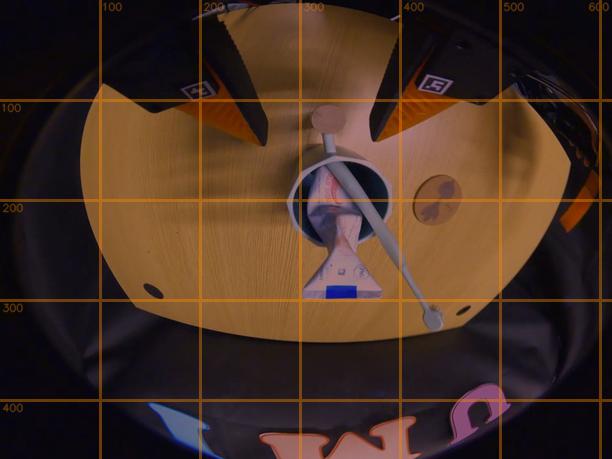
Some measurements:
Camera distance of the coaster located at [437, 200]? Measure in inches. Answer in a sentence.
From the lens, the coaster located at [437, 200] is about 9.4 inches away.
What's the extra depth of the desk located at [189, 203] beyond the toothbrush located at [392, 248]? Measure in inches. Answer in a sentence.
The range offset of the desk located at [189, 203] beyond the toothbrush located at [392, 248] is 4.2 inches.
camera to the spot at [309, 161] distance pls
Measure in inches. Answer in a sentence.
The scene depth at the spot at [309, 161] is 5.3 inches.
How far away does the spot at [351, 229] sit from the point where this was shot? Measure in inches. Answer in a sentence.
The picture puts the spot at [351, 229] at a depth of 5.6 inches.
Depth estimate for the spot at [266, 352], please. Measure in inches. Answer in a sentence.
The range from the camera to the spot at [266, 352] is 17.9 inches.
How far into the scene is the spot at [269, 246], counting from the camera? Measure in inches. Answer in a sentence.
From where the picture was taken, the spot at [269, 246] is about 11.1 inches away.
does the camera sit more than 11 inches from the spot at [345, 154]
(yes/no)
no
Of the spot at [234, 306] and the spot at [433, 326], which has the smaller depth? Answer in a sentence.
Measured from the camera, the closer of the spot at [234, 306] and the spot at [433, 326] is the spot at [433, 326].
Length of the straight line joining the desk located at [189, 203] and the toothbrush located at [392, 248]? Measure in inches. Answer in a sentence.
distance from the desk located at [189, 203] to the toothbrush located at [392, 248] is roughly 9.7 inches
